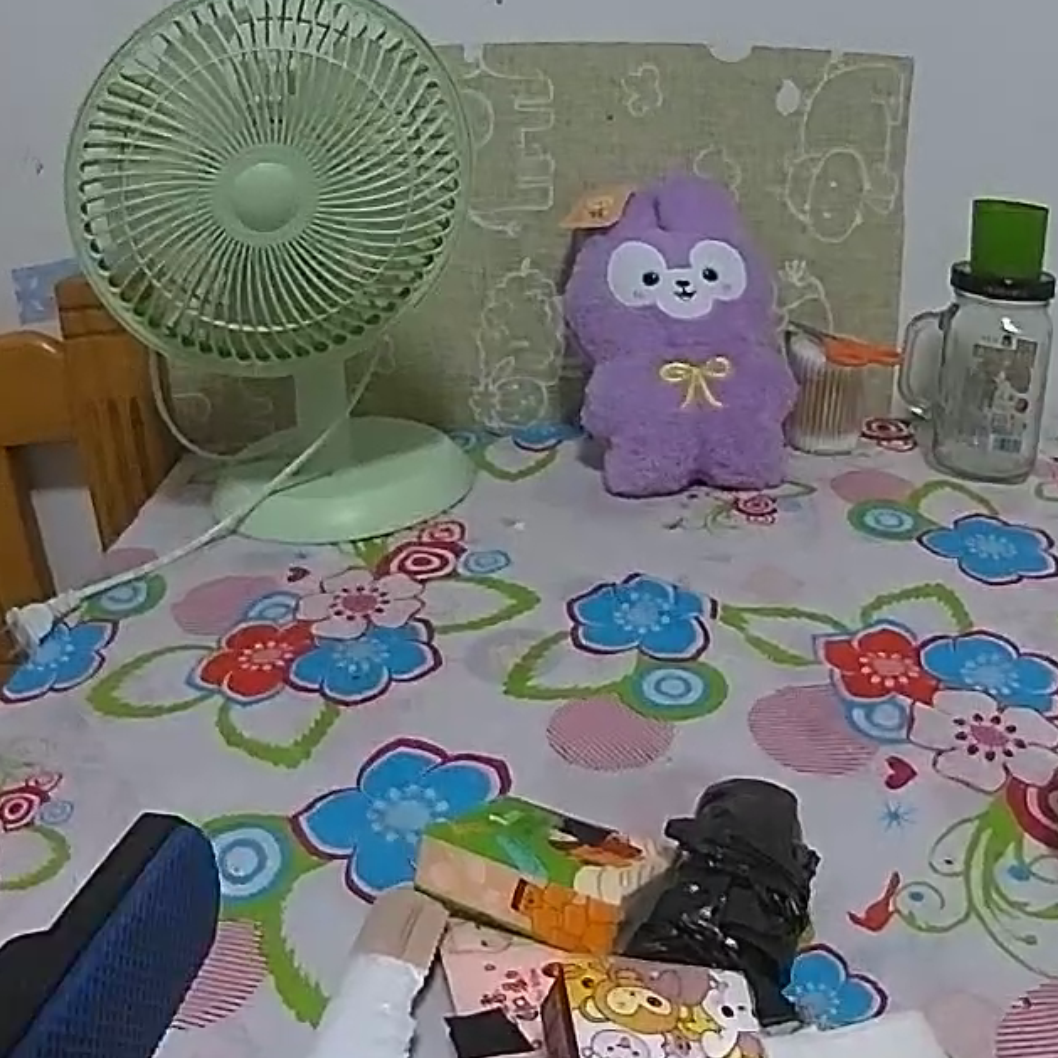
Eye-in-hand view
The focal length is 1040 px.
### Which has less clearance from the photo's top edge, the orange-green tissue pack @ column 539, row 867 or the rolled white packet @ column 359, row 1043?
the orange-green tissue pack

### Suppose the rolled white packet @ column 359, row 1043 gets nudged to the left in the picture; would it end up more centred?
no

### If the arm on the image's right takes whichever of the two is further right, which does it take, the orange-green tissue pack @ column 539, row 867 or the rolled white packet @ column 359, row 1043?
the orange-green tissue pack

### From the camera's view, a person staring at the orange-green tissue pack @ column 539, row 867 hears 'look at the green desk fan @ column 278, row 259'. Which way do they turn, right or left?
left

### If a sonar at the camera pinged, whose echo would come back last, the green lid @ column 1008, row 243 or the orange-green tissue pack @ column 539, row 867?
the green lid

